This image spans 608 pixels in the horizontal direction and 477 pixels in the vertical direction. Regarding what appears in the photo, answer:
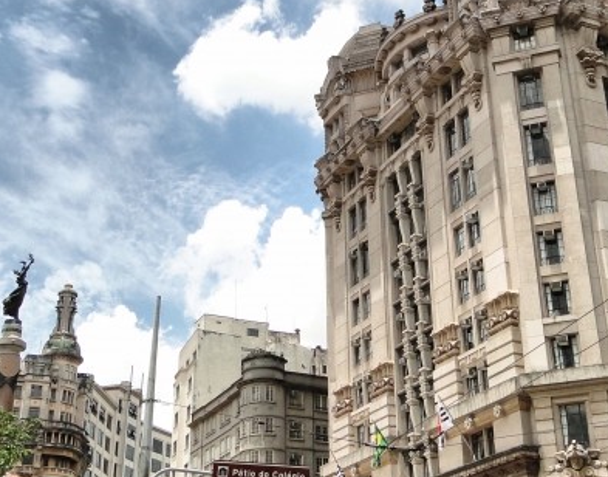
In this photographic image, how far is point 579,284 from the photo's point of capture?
1732 inches

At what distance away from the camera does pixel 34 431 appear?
93.0ft

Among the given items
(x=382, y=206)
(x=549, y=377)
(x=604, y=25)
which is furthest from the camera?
(x=382, y=206)

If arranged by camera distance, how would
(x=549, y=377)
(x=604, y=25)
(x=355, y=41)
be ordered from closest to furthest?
(x=549, y=377) → (x=604, y=25) → (x=355, y=41)

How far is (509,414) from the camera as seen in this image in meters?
43.1

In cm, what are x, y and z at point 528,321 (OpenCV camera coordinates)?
(1109, 409, 4431)

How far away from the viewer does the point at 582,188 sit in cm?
4594

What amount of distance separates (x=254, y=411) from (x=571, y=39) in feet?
134

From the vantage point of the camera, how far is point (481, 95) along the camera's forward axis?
50.9 meters

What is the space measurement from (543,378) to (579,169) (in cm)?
1151

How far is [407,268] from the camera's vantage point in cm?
5611

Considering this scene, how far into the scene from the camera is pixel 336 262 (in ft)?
214

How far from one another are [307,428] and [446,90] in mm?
33701

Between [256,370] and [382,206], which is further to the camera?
[256,370]

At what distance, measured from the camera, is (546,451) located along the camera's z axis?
4099 cm

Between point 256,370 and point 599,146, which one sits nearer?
point 599,146

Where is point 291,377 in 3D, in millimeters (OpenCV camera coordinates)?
(-1047, 11914, 77963)

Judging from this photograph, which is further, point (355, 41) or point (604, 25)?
point (355, 41)

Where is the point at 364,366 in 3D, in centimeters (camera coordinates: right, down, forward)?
(397, 838, 5930)

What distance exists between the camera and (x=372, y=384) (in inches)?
2262

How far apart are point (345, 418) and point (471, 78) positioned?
23.6m

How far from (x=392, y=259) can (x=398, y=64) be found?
15.1 meters

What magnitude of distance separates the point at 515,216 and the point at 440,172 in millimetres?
8729
